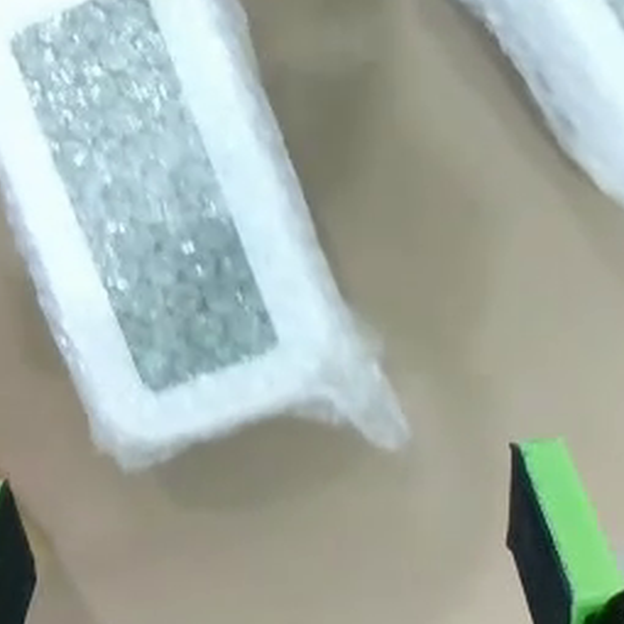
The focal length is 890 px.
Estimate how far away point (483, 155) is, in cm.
29.5
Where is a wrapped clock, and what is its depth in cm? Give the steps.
Location: (150, 219)
Edges: (22, 253), (285, 153)
Apparent span = √((285 − 22)² + (253 − 153)²) = 281 px
Actual span ≈ 7.9 cm
Distance from the camera = focal length × actual span ÷ apparent span = 890 × 7.9 ÷ 281 = 25.0 cm
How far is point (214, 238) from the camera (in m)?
0.244
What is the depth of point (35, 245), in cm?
24.5
